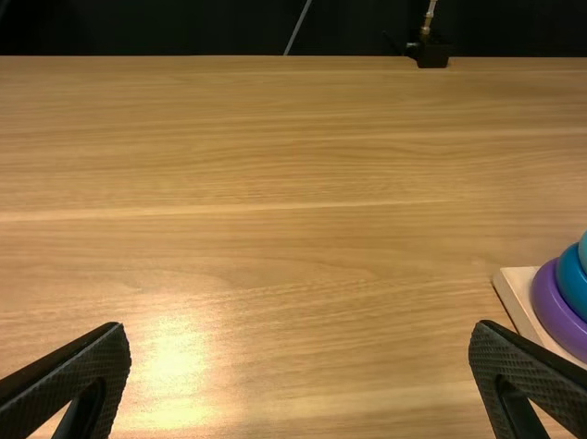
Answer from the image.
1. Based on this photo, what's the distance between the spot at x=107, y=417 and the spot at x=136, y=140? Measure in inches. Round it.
Looks like 14 inches.
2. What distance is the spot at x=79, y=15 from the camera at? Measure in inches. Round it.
I'd estimate 21 inches.
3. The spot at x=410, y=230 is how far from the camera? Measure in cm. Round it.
Looks like 30 centimeters.
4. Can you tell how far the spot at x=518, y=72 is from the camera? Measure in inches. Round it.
The depth is 22 inches.
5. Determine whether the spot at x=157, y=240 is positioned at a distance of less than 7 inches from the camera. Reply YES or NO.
NO.
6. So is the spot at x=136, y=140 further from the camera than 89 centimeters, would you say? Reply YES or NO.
NO.
